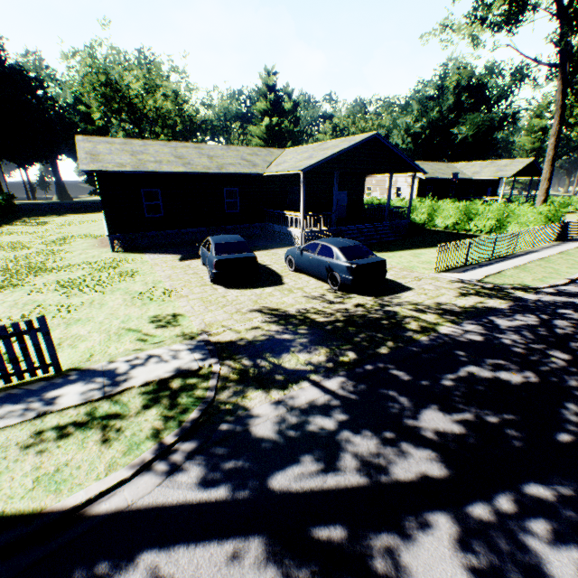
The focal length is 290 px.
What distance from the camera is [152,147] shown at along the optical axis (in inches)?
759

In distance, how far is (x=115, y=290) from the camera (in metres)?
10.9

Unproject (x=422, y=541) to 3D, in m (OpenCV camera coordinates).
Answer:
(1.46, 2.77, 3.17)

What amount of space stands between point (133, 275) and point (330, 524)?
12396mm

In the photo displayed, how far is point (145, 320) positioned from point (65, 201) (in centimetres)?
8719

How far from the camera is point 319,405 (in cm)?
514

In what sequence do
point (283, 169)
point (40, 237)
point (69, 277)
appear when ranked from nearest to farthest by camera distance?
point (69, 277)
point (283, 169)
point (40, 237)

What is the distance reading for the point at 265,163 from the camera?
827 inches

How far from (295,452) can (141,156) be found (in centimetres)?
1893

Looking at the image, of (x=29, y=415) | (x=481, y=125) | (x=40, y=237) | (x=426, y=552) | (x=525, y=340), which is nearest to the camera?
(x=426, y=552)

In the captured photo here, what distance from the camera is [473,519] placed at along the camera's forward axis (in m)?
3.37

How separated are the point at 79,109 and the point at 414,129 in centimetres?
7512

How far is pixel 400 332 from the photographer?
7.55m

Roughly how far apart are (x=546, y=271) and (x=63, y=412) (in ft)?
56.4

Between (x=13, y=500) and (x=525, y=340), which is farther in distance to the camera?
(x=525, y=340)

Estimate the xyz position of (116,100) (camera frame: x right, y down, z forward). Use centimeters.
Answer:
(-2560, -2787, 4278)

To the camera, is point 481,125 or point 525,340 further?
point 481,125

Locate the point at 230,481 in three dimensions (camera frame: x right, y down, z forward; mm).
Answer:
(-770, 2549, 3820)

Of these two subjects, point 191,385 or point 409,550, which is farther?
point 191,385

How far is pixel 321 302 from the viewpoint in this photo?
31.6 ft

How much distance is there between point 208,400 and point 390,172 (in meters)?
19.9

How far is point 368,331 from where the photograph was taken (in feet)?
24.9

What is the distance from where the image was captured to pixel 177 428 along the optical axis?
4.56 metres
